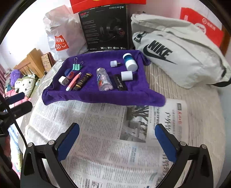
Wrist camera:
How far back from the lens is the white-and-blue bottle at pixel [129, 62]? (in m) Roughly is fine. 0.26 m.
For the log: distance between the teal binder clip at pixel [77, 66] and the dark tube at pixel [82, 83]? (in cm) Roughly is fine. 11 cm.
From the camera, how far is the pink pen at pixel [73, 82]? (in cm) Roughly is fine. 28 cm.
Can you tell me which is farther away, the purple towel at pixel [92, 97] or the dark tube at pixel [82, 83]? The dark tube.
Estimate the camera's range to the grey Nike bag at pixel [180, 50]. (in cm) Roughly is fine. 18 cm.
